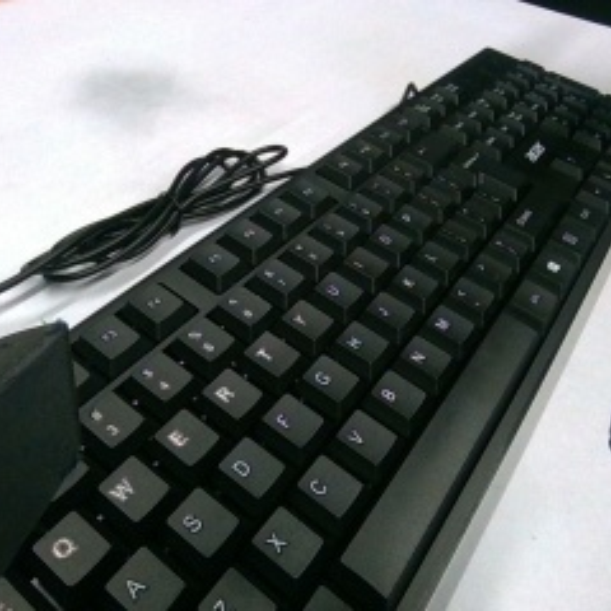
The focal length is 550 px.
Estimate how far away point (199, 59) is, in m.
0.356
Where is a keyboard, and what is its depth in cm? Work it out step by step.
Pixel: (311, 370)
Endpoints: (151, 275), (503, 454)
Size in pixels = sqrt((503 - 151)^2 + (454 - 275)^2) = 395 px
Actual size ≈ 13.0 cm
Depth = focal length * actual size / size in pixels = 550 * 13.0 / 395 = 18.1 cm
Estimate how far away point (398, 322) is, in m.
0.191
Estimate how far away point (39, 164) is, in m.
0.263
